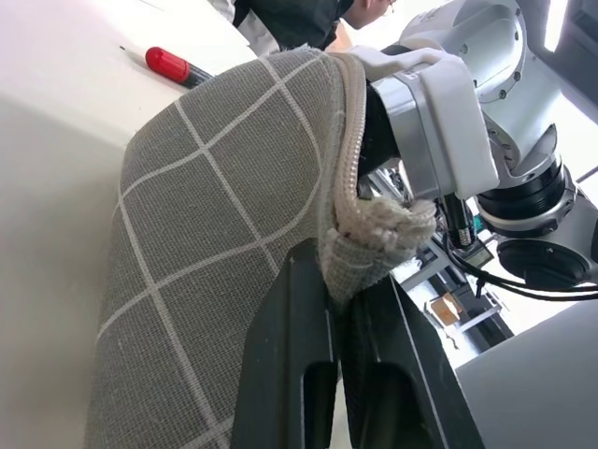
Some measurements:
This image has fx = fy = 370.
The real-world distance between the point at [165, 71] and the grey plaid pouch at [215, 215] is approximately 0.269 m.
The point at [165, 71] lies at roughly 0.331 m from the camera.
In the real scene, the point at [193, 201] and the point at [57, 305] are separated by 0.056 m, point to point.
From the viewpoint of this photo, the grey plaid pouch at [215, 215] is 0.118 m away.
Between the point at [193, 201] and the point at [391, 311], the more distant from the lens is the point at [193, 201].
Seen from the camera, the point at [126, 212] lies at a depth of 0.131 m.
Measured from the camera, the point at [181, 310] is 0.101 m away.
